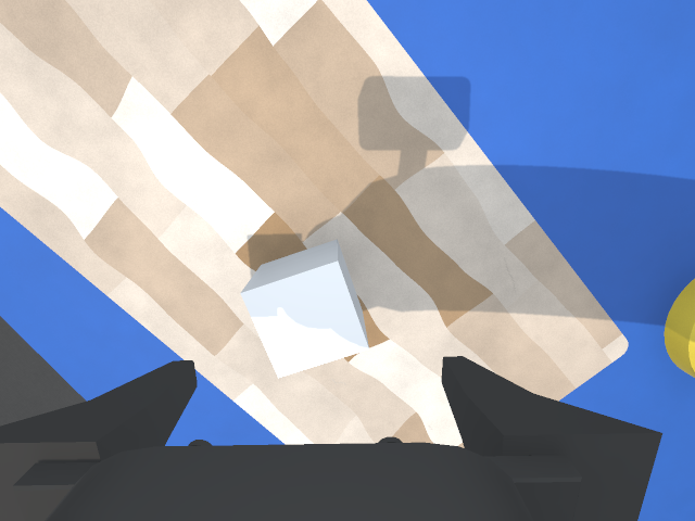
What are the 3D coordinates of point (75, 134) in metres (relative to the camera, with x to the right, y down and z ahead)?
(-0.151, -0.070, 0.198)

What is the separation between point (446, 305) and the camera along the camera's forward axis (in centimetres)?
23.2

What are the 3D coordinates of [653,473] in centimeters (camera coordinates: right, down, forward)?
(23.7, 16.5, 27.6)

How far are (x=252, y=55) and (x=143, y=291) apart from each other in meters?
0.154

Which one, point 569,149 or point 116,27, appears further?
point 569,149

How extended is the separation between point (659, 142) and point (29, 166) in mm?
364

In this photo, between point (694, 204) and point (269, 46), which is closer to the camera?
point (269, 46)

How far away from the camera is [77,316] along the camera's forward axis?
8.92 inches

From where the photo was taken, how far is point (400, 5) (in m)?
0.187

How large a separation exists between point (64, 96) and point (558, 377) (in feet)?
1.151

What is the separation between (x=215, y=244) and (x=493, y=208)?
0.560 ft

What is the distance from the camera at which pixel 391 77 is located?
195mm

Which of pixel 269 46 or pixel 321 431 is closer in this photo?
pixel 269 46

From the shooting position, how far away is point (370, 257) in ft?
0.728

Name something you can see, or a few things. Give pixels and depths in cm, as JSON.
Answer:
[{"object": "cube", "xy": [306, 309], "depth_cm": 17.6}]

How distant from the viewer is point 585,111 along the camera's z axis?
20.3 cm

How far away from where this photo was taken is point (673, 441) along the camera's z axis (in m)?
0.268

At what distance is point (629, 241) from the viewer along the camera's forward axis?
0.738ft
